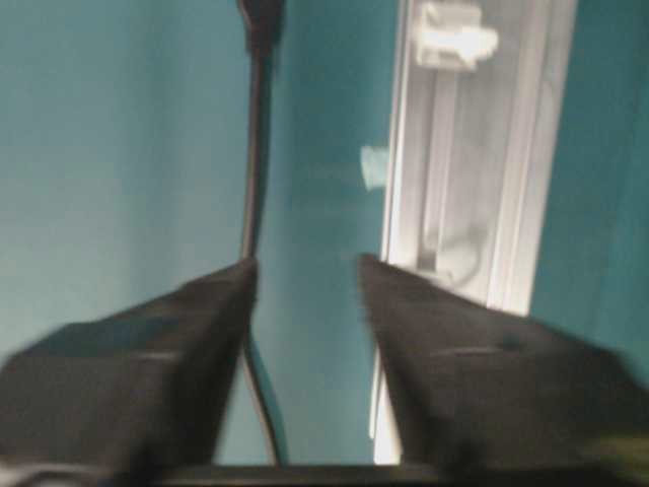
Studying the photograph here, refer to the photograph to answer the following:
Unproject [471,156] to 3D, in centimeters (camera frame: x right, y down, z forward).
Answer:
(5.7, -3.7, 25.0)

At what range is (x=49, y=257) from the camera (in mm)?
285

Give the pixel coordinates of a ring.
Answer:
[456,42]

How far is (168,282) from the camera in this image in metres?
0.292

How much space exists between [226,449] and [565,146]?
21.1cm

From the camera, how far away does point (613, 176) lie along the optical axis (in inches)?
11.08

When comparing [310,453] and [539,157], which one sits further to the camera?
[310,453]

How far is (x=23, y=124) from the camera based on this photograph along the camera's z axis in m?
0.264

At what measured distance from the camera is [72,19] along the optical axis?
0.823ft

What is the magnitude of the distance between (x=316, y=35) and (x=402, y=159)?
0.059m

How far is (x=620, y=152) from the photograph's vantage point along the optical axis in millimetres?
278

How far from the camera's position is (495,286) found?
0.270m

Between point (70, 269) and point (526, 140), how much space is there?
0.645 ft

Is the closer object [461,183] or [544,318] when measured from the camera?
[461,183]

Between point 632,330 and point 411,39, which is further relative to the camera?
point 632,330

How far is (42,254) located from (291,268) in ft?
0.353

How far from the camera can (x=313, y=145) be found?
0.895ft

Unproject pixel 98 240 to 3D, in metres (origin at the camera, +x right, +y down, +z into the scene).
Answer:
(-0.095, -0.005, 0.283)
